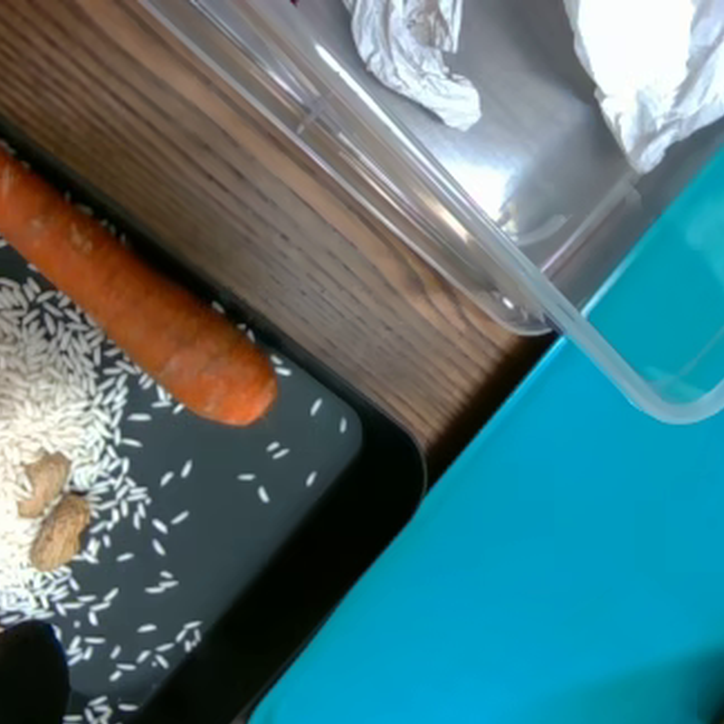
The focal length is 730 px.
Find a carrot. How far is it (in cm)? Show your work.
Pixel: (175, 336)
Endpoints: (50, 278), (97, 225)
Apparent span = sqrt((97 - 50)^2 + (278 - 225)^2) = 71 px
Real span: about 2.0 cm
Depth = focal length * real span / apparent span = 730 * 2.0 / 71 = 20.6 cm
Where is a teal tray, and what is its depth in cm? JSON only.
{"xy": [517, 673], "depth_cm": 34.1}
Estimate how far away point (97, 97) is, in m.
0.208
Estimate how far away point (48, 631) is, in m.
0.091
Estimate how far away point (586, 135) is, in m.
0.259
